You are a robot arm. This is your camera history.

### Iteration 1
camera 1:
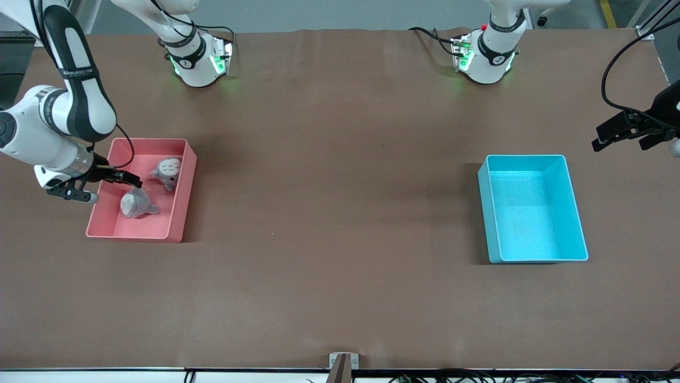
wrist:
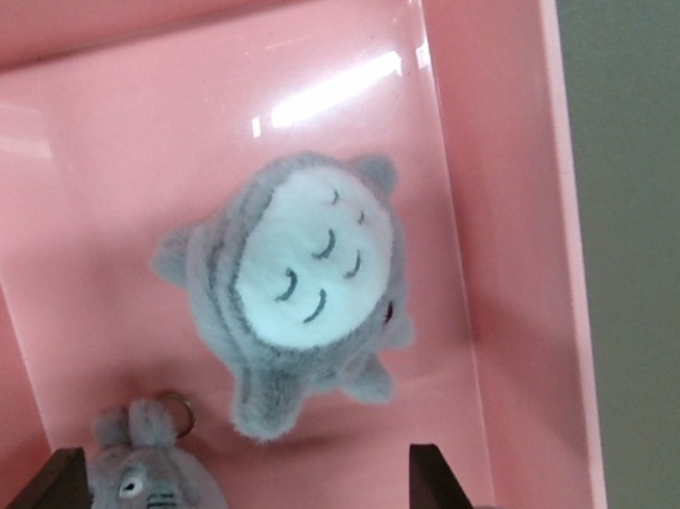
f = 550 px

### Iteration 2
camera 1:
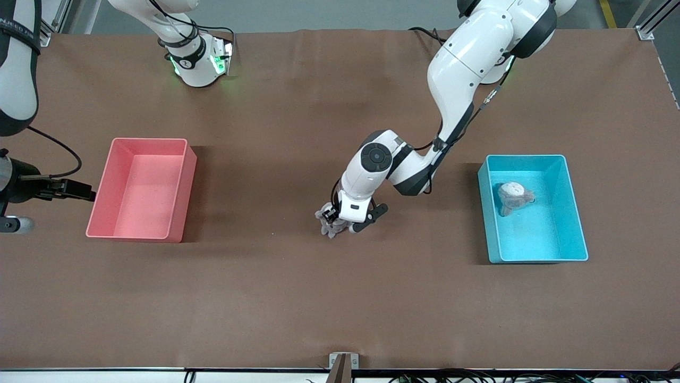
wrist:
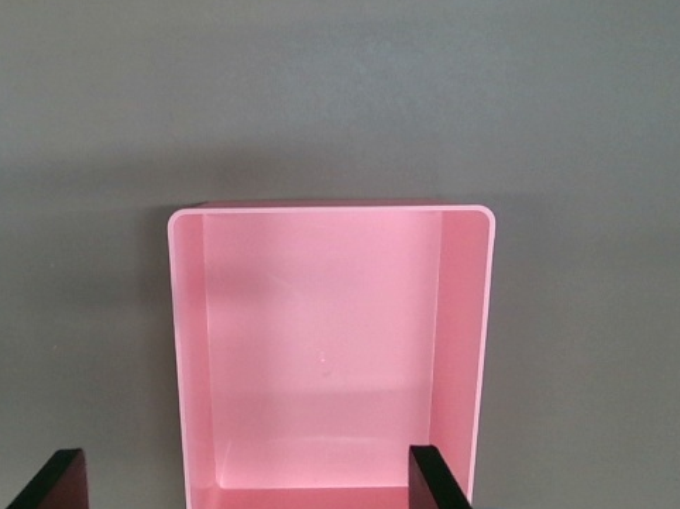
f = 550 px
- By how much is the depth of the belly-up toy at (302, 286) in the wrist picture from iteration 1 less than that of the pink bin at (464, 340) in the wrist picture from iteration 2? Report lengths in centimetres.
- 27.7 centimeters
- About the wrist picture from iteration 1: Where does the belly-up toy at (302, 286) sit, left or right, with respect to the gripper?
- right
